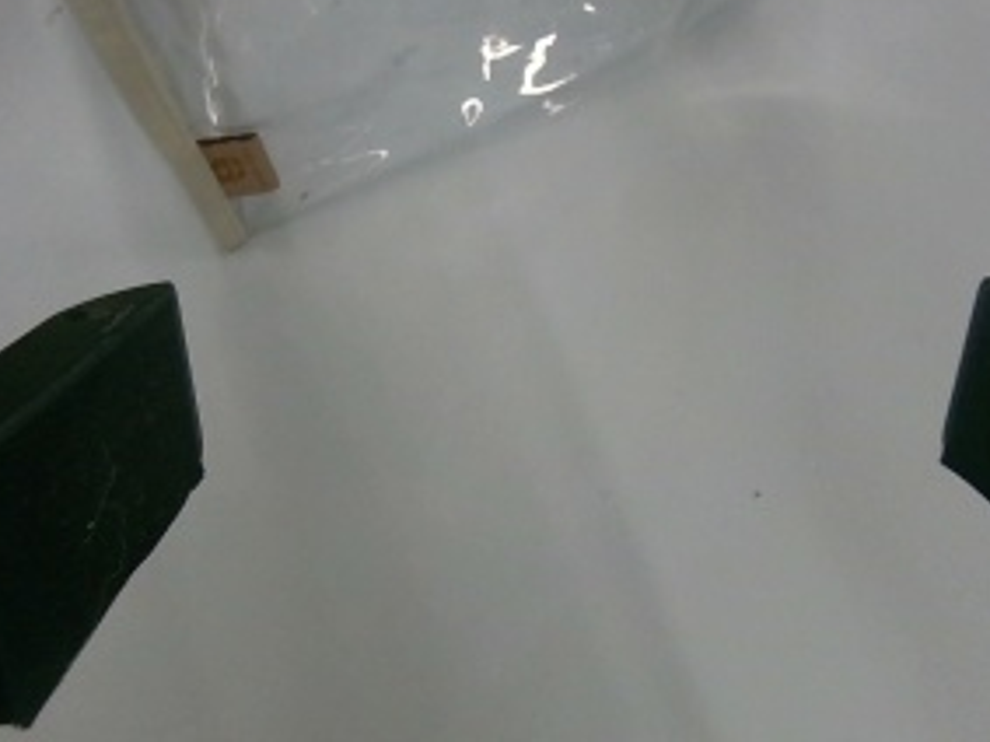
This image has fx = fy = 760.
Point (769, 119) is 0.0 cm above the table.
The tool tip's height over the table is 14.5 cm.
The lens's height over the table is 25.8 cm.
